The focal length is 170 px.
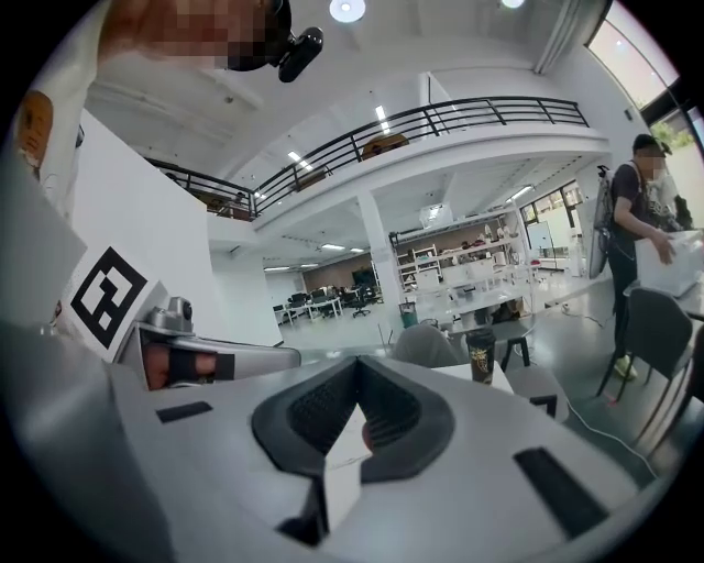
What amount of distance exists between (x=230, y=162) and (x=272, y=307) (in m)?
4.276

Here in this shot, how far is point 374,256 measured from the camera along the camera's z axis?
2355mm

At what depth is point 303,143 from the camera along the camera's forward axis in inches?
170.26

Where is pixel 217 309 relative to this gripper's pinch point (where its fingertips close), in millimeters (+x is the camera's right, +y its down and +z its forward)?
(-1018, 192, 893)

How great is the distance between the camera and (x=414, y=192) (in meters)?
3.151

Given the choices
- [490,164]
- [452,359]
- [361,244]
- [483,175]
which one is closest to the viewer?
[452,359]

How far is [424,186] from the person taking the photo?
2942mm

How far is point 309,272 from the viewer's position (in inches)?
253.88

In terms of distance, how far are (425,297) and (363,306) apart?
3089mm

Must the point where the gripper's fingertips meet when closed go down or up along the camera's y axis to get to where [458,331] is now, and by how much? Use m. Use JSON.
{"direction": "down", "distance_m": 0.784}

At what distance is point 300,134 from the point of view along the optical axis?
12.980ft

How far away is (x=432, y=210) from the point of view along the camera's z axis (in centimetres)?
213.2

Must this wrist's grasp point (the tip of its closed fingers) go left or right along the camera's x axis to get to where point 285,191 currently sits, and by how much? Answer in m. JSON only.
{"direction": "left", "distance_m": 1.538}

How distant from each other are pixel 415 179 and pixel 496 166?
6.630ft

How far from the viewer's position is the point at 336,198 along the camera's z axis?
8.004ft

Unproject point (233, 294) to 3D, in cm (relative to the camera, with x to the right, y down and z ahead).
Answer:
(-310.0, 45.3, 361.8)

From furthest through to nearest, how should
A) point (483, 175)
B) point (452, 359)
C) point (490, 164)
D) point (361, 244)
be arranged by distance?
point (361, 244) > point (483, 175) > point (490, 164) > point (452, 359)

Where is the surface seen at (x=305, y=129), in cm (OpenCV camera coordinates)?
(-151.4, -428.1, 380.3)

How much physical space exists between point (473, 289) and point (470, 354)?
2.134m

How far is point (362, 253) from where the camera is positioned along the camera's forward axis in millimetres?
5729

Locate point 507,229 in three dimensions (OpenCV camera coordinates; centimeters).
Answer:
(219.3, -68.5, 189.8)

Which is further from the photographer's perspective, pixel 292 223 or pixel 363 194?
pixel 292 223

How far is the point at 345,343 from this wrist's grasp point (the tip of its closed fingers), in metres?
3.711

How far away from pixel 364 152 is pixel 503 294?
320.7 cm

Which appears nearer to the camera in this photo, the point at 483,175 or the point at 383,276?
the point at 383,276

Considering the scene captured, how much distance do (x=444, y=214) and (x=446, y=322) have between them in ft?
5.439

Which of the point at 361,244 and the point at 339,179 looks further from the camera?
the point at 361,244
